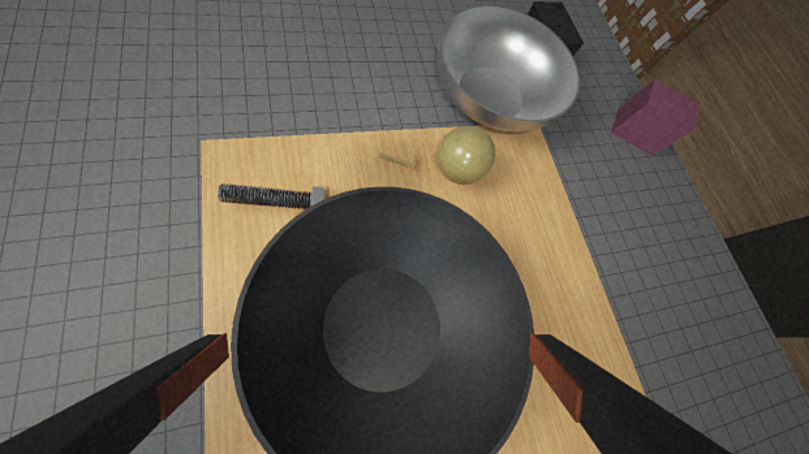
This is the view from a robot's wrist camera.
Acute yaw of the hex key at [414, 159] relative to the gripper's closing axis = 16°
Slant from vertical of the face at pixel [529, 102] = 59°
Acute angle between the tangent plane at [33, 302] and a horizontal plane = 0°
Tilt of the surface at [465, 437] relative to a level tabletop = 56°
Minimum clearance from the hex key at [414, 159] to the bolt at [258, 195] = 7.9 cm
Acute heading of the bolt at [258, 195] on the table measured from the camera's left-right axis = 1°
